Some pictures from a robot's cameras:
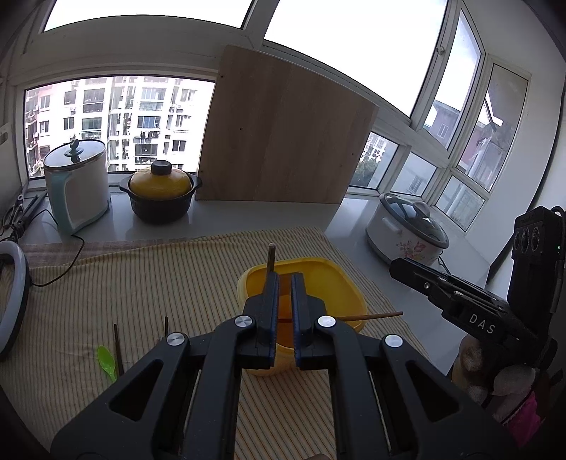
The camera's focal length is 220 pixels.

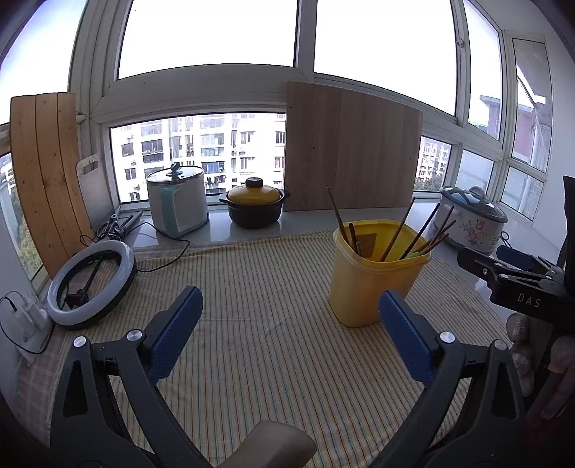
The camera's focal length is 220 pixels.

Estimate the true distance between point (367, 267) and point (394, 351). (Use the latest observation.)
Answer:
Approximately 16.0 centimetres
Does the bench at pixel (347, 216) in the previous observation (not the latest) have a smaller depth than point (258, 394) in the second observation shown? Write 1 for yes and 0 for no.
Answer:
0
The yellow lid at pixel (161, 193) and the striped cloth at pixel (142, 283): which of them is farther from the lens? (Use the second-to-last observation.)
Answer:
The yellow lid
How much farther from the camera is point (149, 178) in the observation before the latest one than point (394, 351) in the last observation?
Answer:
11.7 centimetres
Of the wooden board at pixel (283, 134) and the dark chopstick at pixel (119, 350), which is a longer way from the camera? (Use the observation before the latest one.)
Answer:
The wooden board
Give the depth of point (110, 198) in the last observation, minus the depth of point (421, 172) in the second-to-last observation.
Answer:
-77.3 centimetres
